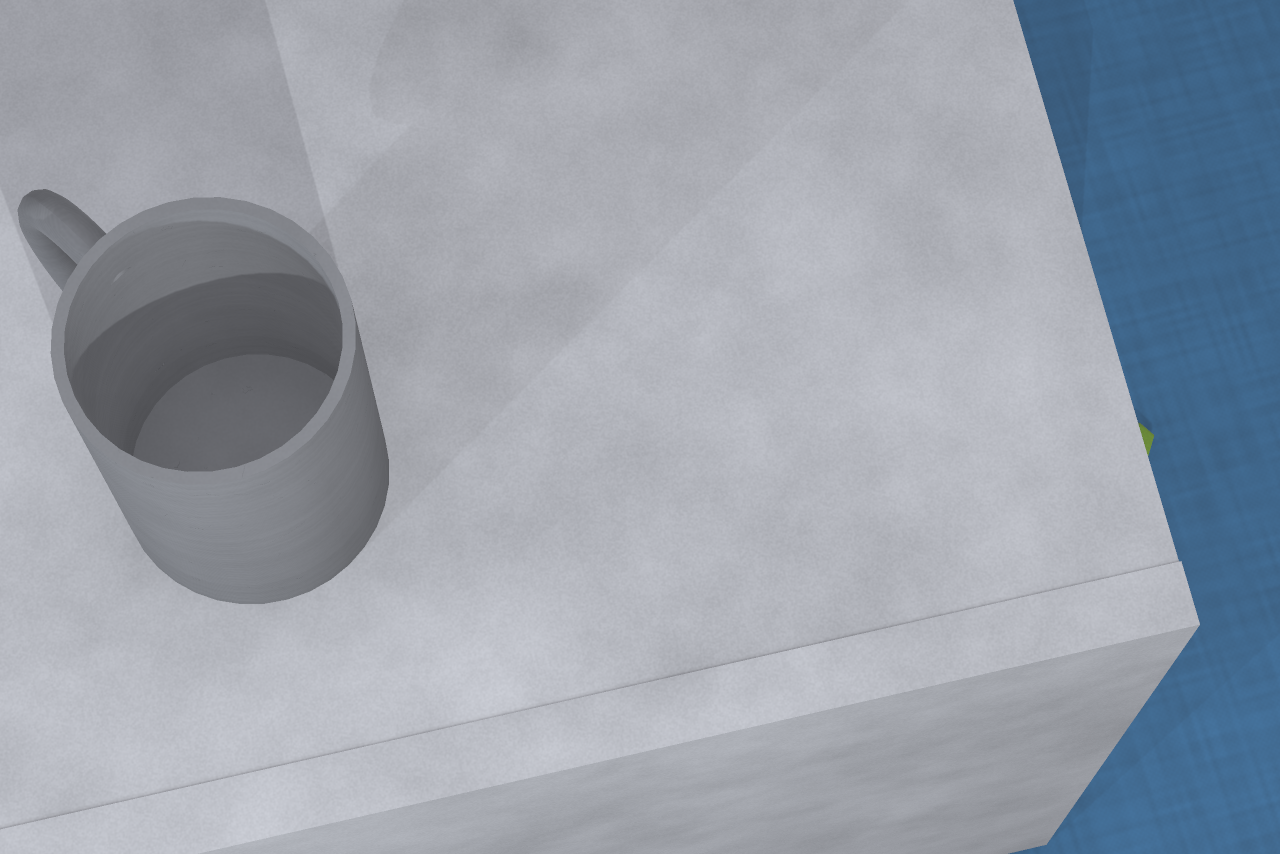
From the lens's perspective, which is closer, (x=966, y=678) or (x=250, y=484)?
(x=250, y=484)

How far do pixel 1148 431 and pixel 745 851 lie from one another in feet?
0.85

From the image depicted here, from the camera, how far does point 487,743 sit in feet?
2.62

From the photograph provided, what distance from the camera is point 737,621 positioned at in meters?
0.81

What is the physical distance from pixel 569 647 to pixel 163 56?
19.8 cm

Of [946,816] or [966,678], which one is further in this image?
[946,816]

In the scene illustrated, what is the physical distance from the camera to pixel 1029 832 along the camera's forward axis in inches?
42.20

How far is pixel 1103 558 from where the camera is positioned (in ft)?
2.68

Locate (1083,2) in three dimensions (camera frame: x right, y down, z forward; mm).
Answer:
(169, -162, 1206)

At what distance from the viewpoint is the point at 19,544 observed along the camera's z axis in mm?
816

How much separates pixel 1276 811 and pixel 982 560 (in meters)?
0.34

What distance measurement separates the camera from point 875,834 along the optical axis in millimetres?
1002

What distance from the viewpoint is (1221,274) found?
1.17 m

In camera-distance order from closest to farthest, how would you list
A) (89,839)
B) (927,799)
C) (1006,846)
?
(89,839)
(927,799)
(1006,846)

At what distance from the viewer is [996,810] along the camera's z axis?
1.01m

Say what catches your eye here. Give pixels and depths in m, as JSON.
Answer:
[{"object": "mug", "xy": [215, 387], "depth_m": 0.825}]

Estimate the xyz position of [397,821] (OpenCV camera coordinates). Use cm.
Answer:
(-6.2, 10.1, 81.0)

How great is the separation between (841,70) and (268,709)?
0.23 meters
